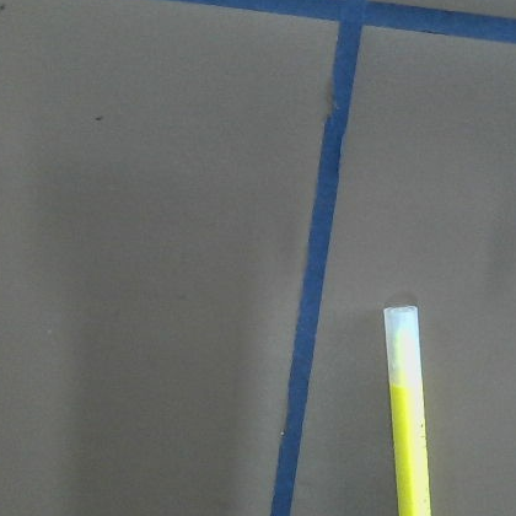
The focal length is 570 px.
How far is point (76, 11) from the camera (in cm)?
25.7
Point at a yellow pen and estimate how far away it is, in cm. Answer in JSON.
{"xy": [403, 339], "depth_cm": 26.9}
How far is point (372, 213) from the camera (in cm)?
26.5
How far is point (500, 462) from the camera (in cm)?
28.1
